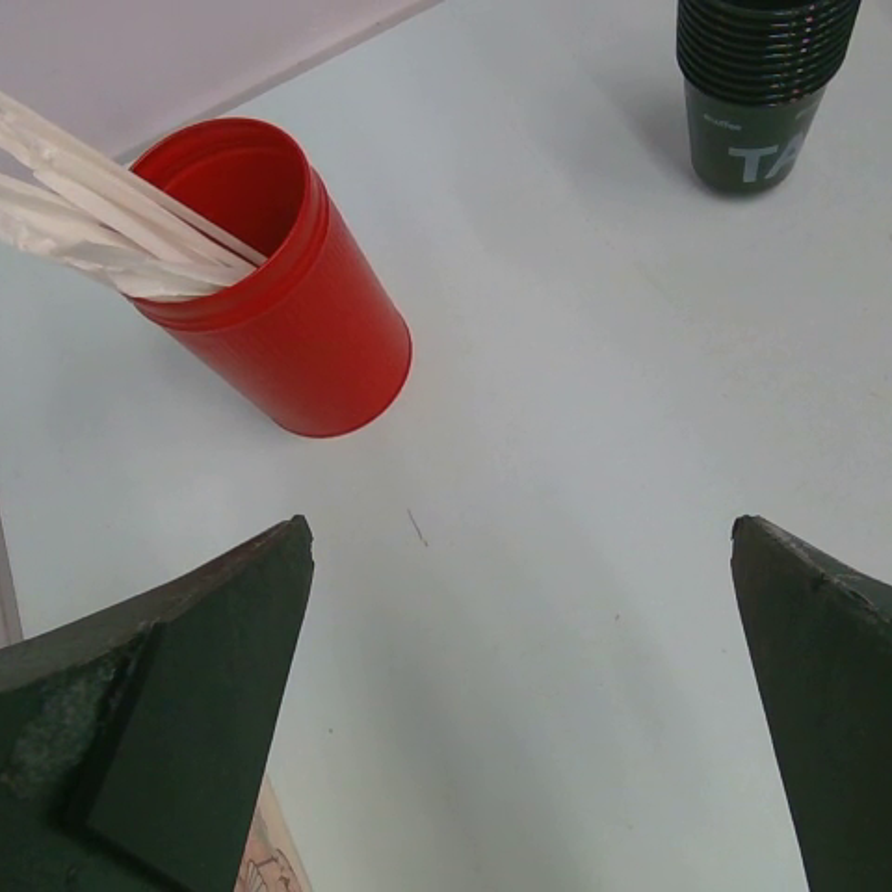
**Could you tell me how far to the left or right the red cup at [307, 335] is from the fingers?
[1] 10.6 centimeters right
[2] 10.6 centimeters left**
2

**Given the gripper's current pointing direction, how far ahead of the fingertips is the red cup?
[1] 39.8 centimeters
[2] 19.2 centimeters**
2

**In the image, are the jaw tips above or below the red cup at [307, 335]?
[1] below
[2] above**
1

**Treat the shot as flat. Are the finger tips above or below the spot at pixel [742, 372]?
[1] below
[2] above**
1

